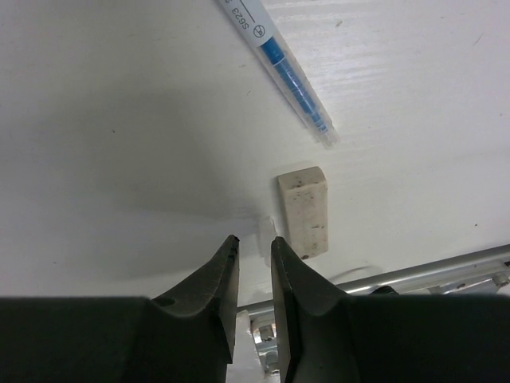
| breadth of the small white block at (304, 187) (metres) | 0.019 |
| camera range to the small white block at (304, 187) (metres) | 0.139 |
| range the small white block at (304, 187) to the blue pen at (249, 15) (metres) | 0.072 |
